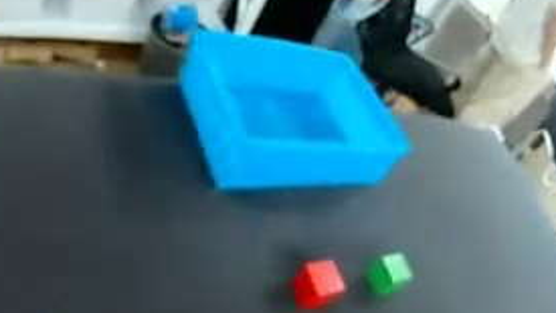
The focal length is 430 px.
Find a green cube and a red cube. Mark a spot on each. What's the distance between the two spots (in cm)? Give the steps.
Green cube: pixel (389, 271), depth ≈ 38.4 cm
Red cube: pixel (316, 285), depth ≈ 34.1 cm
Difference in the image plane ≈ 8.4 cm
Depth difference = 38.4 - 34.1 = 4.3 cm
Total distance = √(difference in the image plane² + depth difference²) = √(8.4² + 4.3²) = 9.4 cm
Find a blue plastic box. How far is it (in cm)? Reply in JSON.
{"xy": [290, 114], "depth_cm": 52.0}
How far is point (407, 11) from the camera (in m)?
1.365
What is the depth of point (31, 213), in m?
0.312
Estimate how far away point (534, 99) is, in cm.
156.0
